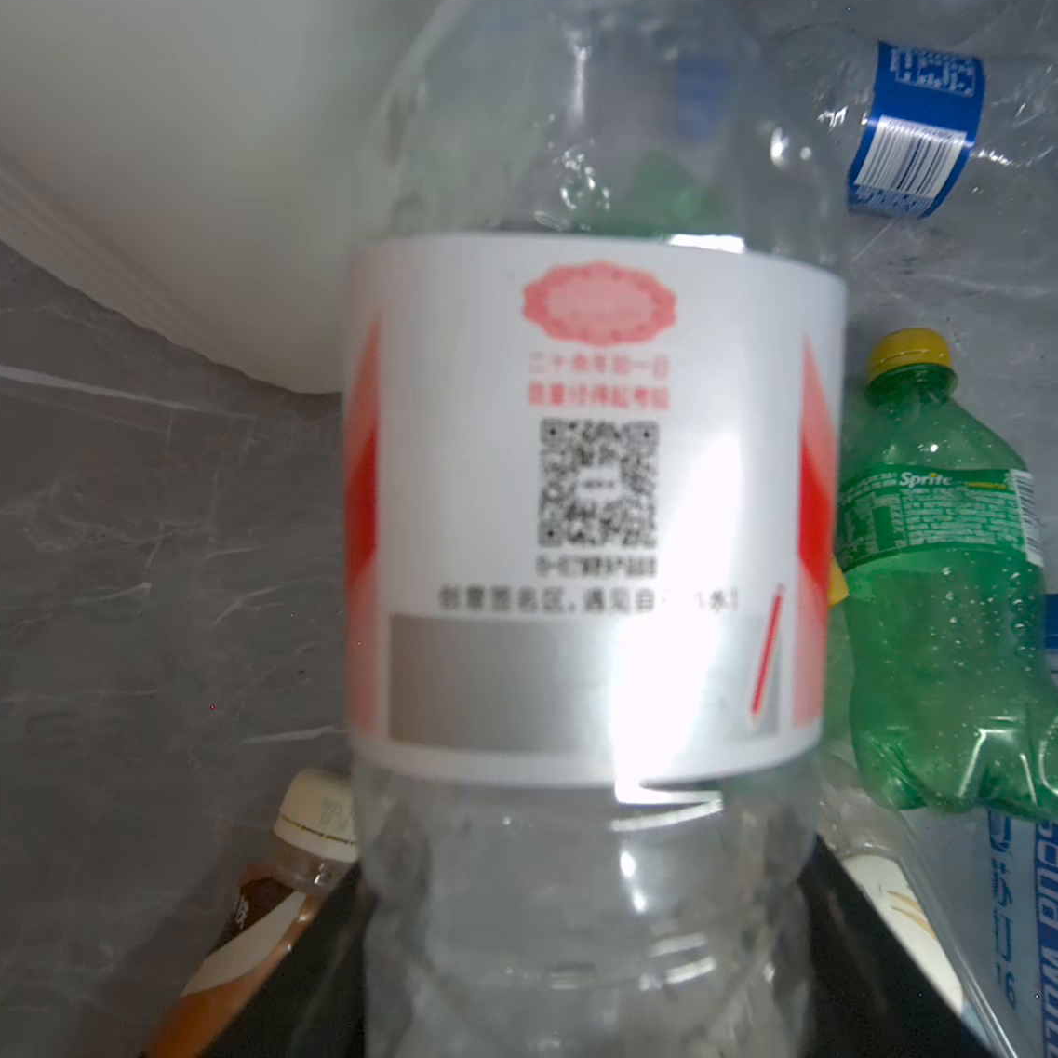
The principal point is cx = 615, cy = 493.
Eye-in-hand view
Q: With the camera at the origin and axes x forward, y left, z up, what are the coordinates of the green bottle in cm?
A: 18.7, -10.7, -6.0
